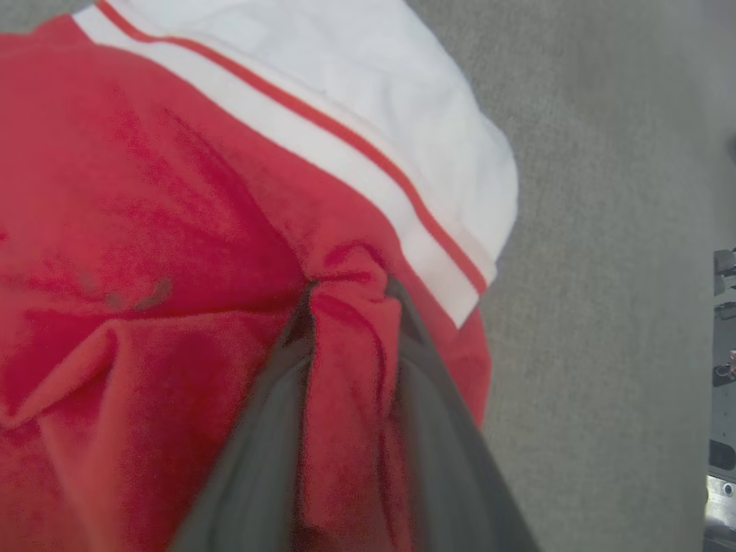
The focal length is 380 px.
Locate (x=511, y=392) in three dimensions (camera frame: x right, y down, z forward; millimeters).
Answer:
(48, 39, 126)

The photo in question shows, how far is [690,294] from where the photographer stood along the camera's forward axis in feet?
0.51

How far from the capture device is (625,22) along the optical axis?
0.631 ft

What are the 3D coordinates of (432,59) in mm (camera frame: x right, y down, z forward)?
(22, -73, 122)

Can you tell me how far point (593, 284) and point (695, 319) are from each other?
0.172 ft

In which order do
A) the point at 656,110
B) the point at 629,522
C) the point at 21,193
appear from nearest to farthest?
the point at 21,193 → the point at 629,522 → the point at 656,110

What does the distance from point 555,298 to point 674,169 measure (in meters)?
0.10

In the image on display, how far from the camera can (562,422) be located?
0.13m

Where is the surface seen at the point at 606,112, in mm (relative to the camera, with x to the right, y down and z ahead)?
(113, -78, 172)

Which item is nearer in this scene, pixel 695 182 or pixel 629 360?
pixel 629 360

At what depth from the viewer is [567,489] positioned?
12.3cm

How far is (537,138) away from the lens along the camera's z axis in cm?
15.8

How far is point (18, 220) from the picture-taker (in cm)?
8.7

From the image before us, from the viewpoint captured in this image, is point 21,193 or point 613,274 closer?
point 21,193

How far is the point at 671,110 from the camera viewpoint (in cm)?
18.3

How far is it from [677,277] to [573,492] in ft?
0.33

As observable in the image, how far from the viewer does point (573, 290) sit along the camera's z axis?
143mm

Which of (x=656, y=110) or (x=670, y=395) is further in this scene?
(x=656, y=110)

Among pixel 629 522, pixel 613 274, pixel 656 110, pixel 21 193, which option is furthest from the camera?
pixel 656 110

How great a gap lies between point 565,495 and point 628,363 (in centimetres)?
5.5

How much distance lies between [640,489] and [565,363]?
0.168ft

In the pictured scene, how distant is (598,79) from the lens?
17.7 cm

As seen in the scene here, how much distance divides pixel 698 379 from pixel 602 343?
0.05 meters
